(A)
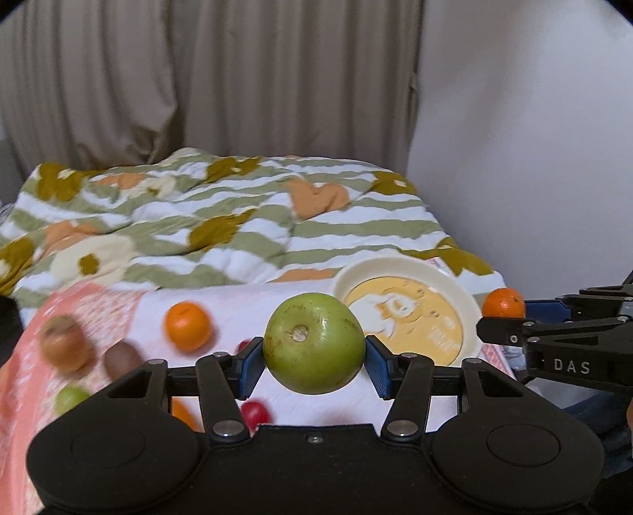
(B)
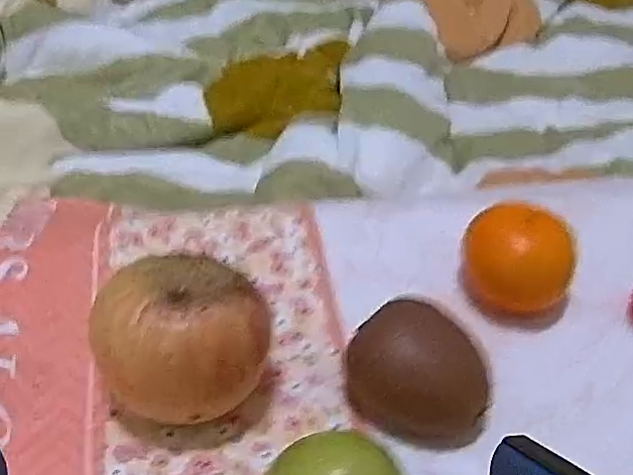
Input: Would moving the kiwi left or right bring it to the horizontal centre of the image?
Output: left
